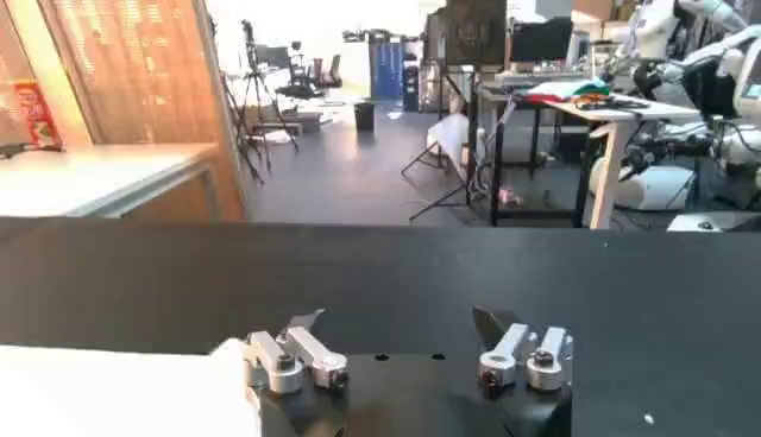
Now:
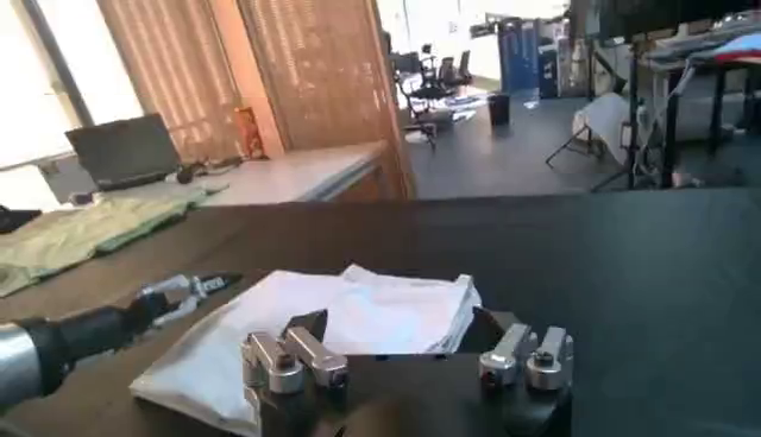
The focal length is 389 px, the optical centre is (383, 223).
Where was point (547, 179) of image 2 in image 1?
[400, 189]
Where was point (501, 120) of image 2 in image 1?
[366, 127]
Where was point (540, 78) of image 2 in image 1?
[404, 91]
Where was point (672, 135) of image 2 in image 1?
[499, 159]
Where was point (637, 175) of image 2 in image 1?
[473, 191]
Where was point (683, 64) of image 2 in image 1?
[507, 98]
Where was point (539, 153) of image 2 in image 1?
[397, 163]
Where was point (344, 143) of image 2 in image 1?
[171, 139]
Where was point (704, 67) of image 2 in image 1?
[523, 102]
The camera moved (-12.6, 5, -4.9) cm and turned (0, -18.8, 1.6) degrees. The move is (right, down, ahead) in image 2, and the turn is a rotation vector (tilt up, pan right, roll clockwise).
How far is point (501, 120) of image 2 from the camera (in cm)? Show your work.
In image 1: (366, 127)
Lens distortion: small
With the camera's turn undone = (366, 127) rotated by (0, 18.8, -1.6) degrees = (494, 122)
Shift in x = 494 - 501 = -7 px, too small to triangulate
Depth ≈ 542.7 cm
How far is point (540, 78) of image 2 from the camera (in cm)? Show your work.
In image 1: (404, 91)
Lens distortion: small
With the camera's turn undone = (404, 91) rotated by (0, 18.8, -1.6) degrees = (535, 79)
Shift in x = 535 - 540 = -5 px, too small to triangulate
Depth ≈ 626.4 cm
